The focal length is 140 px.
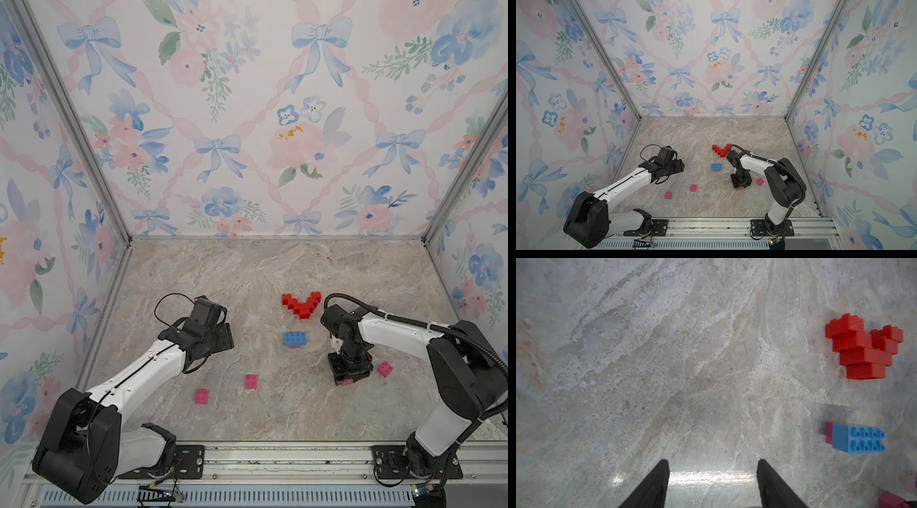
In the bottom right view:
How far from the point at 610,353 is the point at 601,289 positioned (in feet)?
0.198

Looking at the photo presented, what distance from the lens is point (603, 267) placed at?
14.1 centimetres

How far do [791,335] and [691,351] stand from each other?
148mm

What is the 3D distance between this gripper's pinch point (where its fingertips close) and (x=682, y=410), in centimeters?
7.5

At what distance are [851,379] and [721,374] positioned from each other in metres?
0.231

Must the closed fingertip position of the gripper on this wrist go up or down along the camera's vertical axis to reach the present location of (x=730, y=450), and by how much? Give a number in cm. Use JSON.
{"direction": "down", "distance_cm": 2.4}

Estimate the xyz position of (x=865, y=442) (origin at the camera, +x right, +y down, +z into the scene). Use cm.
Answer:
(19.6, 6.9, 18.1)

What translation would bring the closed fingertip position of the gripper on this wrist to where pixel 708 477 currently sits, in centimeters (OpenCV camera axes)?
(-0.6, 4.9, 6.6)

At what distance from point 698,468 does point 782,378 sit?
15.3cm

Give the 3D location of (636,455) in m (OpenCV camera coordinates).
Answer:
(-0.078, 0.067, 0.142)

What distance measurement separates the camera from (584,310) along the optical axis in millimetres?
135

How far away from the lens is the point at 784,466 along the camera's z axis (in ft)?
0.627

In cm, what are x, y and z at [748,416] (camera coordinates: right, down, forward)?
(4.4, 3.7, 17.9)

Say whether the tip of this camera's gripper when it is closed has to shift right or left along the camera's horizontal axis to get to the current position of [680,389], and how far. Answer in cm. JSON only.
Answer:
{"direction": "left", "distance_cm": 3.7}

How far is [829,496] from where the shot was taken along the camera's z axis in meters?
0.211

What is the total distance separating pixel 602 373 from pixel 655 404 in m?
0.058

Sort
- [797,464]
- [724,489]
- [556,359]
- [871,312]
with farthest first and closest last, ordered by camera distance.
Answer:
[871,312] > [797,464] > [724,489] > [556,359]

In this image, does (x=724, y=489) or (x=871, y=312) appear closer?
(x=724, y=489)

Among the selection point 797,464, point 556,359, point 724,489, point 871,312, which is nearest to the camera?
point 556,359

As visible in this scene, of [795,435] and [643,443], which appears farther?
[795,435]

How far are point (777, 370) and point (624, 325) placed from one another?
0.190 m

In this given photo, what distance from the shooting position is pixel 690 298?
164 mm

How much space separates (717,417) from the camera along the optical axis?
0.168m

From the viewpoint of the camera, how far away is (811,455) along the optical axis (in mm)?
205

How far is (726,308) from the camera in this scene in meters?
0.176

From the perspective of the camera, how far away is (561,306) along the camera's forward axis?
13.1 centimetres

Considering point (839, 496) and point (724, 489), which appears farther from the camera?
point (839, 496)
